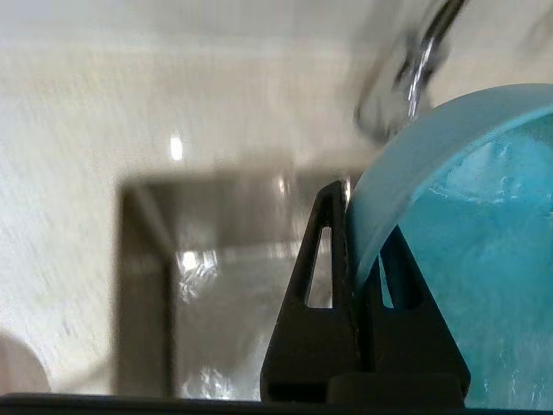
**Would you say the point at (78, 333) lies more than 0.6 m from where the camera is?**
No.

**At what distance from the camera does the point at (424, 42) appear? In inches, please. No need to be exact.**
Roughly 13 in.

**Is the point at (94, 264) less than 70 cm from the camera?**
Yes.

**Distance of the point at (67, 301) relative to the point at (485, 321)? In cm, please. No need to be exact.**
They're about 28 cm apart.

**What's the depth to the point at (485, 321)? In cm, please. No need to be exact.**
15 cm or so.

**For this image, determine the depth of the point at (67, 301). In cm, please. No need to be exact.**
29 cm from the camera.

